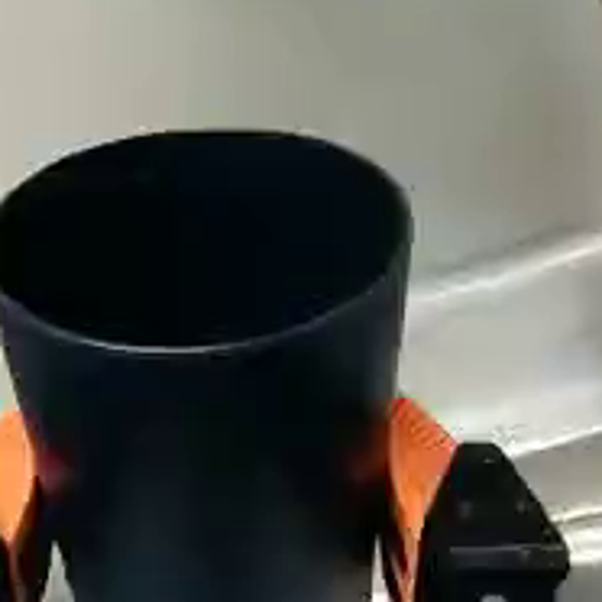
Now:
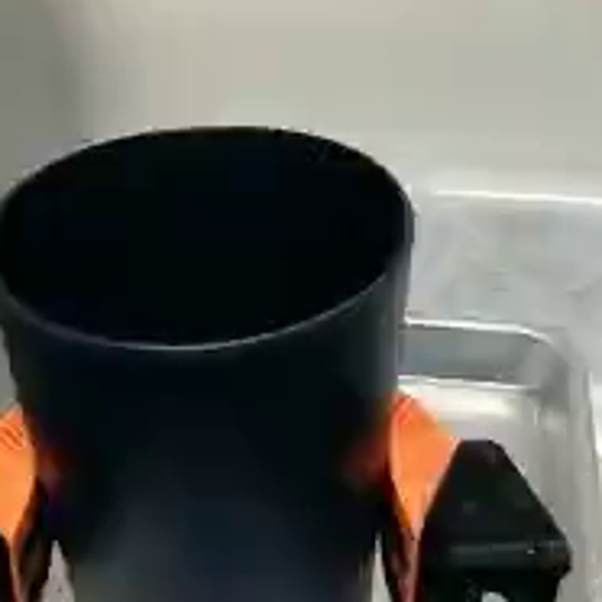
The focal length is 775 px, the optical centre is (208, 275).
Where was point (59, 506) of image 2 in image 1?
on the gripper
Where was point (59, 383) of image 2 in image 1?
on the gripper
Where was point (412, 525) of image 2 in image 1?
on the gripper
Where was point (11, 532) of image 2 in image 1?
on the gripper
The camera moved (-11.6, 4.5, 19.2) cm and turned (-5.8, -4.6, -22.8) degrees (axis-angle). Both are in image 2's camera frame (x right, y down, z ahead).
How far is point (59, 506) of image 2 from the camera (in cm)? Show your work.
Match in image 1: it moves with the camera, so can't triangulate
Depth by eye ≈ 13.4 cm
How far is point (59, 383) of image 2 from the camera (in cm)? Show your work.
Match in image 1: it moves with the camera, so can't triangulate
Depth by eye ≈ 10.9 cm
